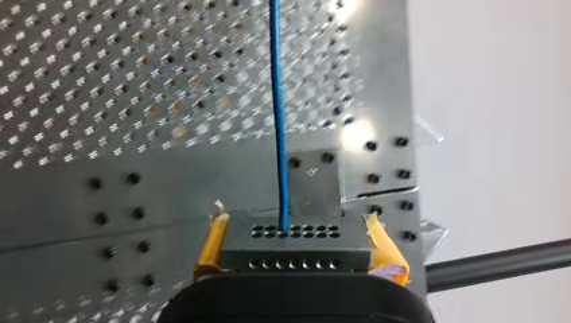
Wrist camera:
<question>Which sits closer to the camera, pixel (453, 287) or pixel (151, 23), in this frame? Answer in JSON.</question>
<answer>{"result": "pixel (151, 23)"}</answer>
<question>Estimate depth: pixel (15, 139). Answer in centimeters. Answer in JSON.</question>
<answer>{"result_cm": 33.5}</answer>
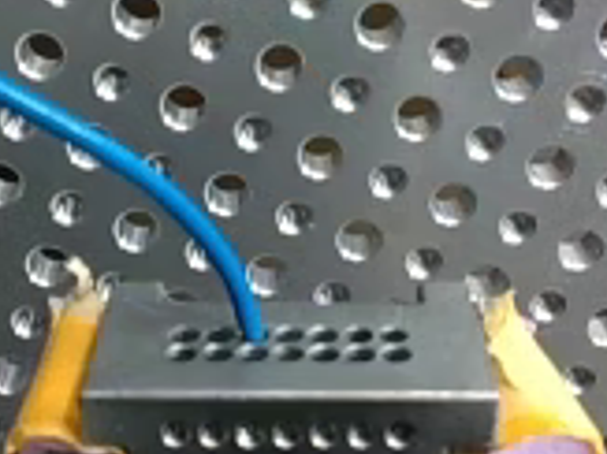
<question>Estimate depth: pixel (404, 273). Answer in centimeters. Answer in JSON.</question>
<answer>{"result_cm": 23.0}</answer>
